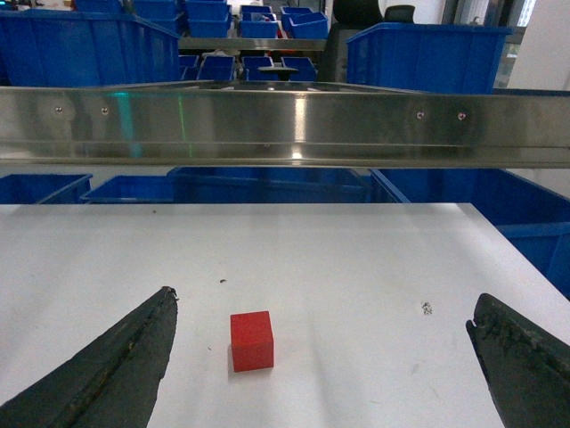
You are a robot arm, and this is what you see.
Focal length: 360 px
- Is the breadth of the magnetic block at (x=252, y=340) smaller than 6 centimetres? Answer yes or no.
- yes
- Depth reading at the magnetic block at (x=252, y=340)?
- approx. 29.2 centimetres
